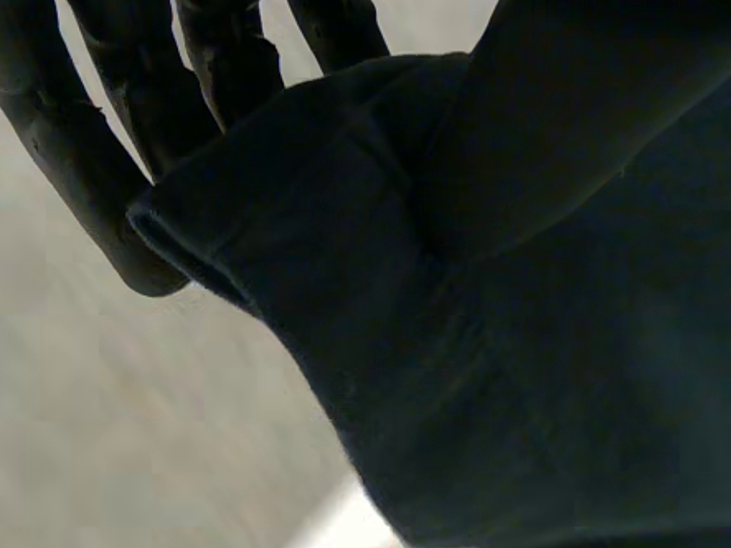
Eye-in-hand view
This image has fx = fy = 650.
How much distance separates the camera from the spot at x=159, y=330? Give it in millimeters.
673 millimeters
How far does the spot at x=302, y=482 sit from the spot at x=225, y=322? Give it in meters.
0.205 meters
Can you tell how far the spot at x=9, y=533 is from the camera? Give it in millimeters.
628 millimeters
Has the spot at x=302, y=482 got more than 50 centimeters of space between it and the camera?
Yes
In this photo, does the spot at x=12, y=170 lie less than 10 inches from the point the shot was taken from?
No
